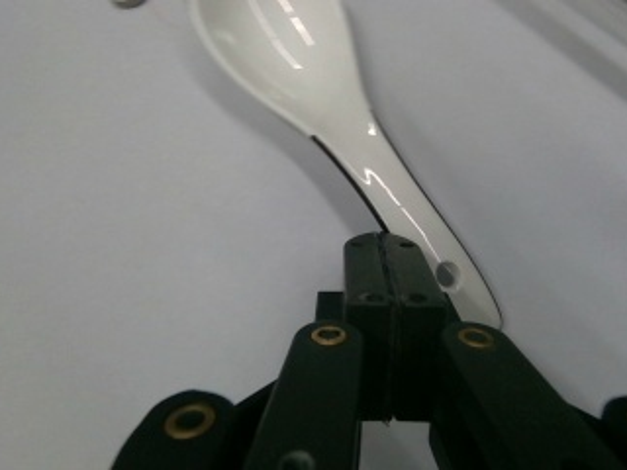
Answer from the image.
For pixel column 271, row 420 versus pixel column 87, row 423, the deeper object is pixel column 87, row 423.
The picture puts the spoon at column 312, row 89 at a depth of 0.12 m.
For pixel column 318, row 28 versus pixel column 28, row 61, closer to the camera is pixel column 318, row 28.
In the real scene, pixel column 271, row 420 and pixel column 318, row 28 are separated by 0.10 m, point to point.
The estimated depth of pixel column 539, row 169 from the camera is 0.12 m.
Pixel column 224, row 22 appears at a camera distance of 0.12 m.
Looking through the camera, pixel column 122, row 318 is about 0.11 m away.
